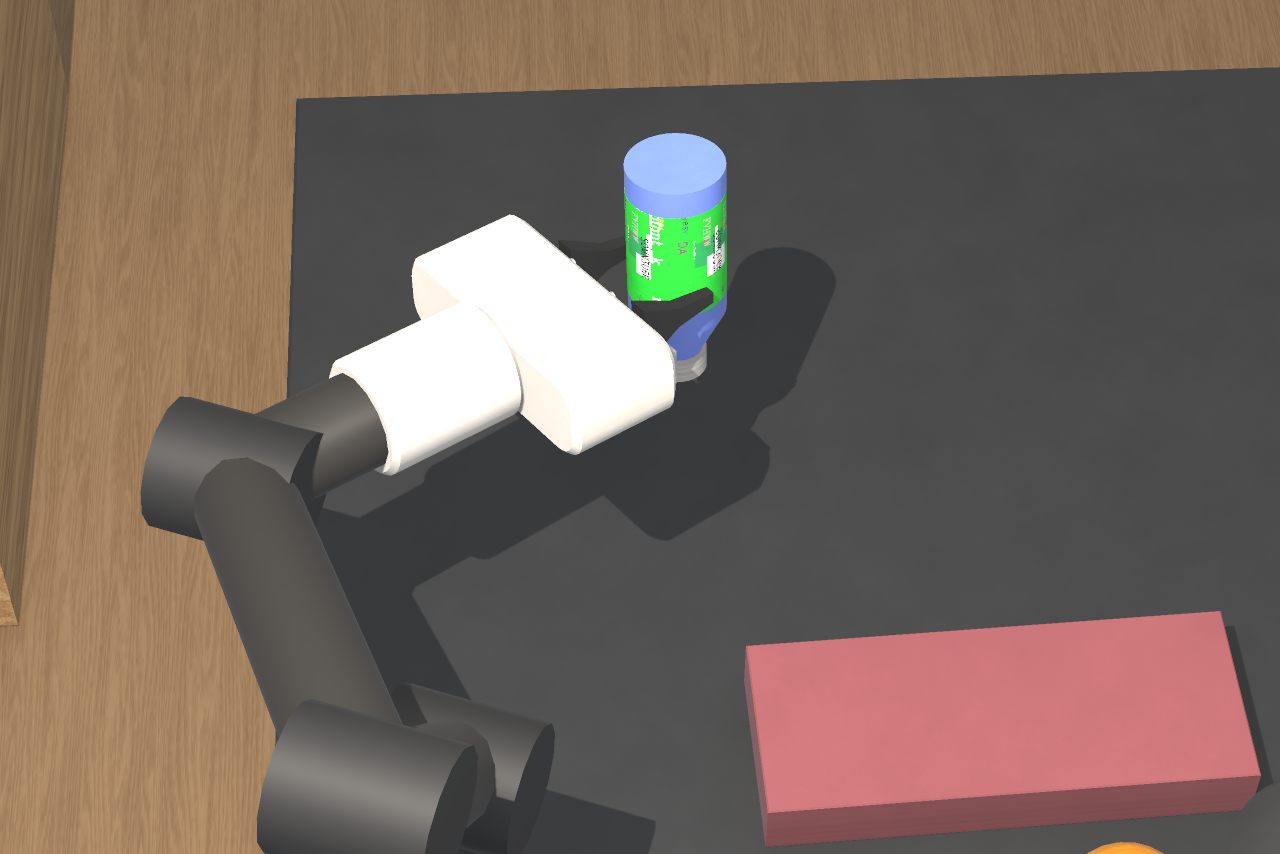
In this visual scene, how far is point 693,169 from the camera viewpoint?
1.533 m

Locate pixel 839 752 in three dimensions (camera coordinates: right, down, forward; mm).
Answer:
(103, 167, 1573)

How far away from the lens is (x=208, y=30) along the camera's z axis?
2.972 metres

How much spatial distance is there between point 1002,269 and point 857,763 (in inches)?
14.94

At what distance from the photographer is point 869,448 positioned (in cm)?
173.7

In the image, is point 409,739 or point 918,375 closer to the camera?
point 409,739

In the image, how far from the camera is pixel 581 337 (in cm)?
150.3

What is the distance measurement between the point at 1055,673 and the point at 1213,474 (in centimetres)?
19.2

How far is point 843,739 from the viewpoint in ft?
5.176

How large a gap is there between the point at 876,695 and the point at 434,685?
0.780 feet

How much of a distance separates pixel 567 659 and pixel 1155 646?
313 mm

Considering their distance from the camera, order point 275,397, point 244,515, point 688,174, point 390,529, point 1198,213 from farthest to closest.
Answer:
point 275,397 → point 1198,213 → point 390,529 → point 688,174 → point 244,515

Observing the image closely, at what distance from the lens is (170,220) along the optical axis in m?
2.823

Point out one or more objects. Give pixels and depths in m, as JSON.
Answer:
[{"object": "bottle", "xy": [678, 233], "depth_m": 1.534}]

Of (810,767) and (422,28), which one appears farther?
(422,28)

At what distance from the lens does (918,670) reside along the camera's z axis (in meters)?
1.603

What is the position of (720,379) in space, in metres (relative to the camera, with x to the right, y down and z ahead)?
(0.046, -0.027, 1.768)

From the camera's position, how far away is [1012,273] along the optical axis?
1817 millimetres
